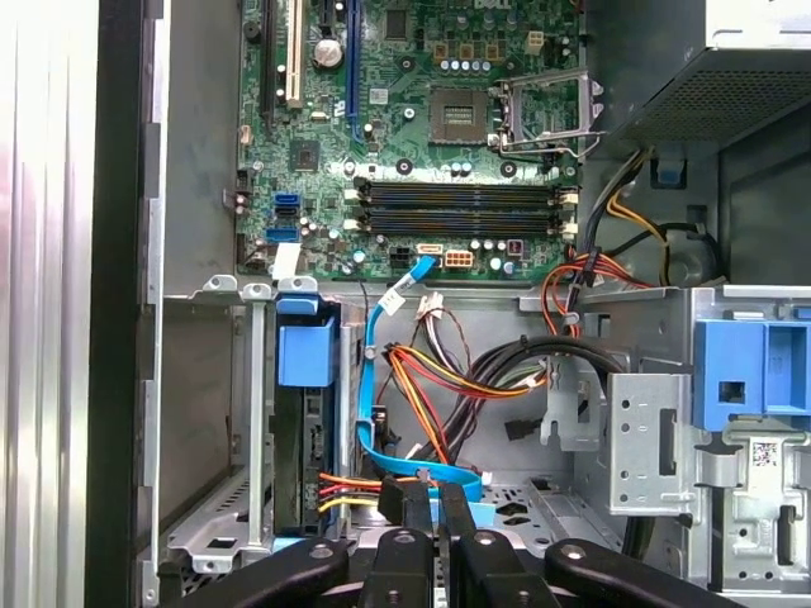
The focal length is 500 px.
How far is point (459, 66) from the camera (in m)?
0.357
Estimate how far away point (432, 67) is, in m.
0.359
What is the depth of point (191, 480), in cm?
28.6
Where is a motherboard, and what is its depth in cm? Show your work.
Position in the image: (387, 110)
Edges: (240, 142), (575, 142)
Span in the image = 575 - 240 = 335 px
Actual span ≈ 23.6 cm
Depth = focal length × actual span / span in the image = 500 × 23.6 / 335 = 35.2 cm
